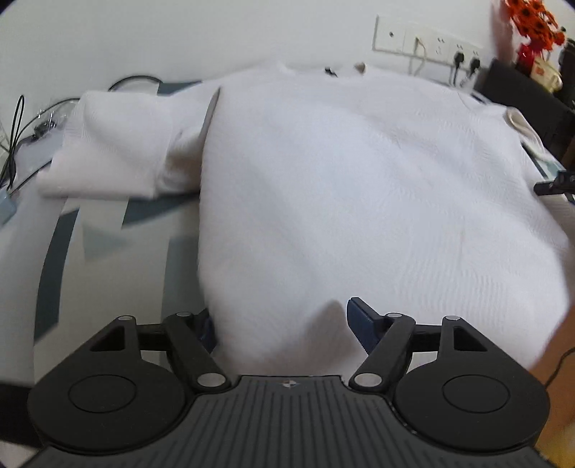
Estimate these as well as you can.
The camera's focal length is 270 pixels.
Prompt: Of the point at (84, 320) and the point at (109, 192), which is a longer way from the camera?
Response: the point at (109, 192)

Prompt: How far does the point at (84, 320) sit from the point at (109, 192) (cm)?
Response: 14.4 centimeters

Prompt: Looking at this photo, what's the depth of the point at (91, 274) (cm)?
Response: 18.0 centimeters

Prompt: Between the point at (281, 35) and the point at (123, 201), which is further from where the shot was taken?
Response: the point at (281, 35)

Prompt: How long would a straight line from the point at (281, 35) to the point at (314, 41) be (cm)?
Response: 7.7 centimeters

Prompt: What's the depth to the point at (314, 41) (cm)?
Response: 47.7 centimeters

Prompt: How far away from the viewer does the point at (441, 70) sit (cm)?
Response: 58.0 centimeters

